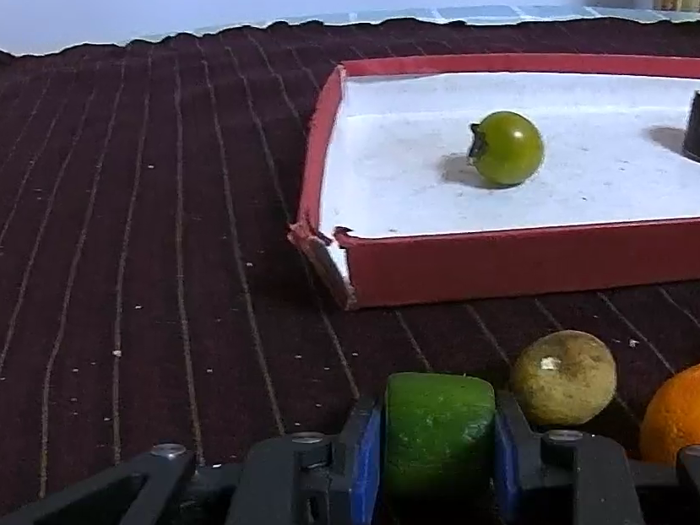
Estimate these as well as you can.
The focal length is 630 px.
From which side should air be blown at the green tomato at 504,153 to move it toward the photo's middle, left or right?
right
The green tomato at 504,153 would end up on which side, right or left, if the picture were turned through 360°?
right
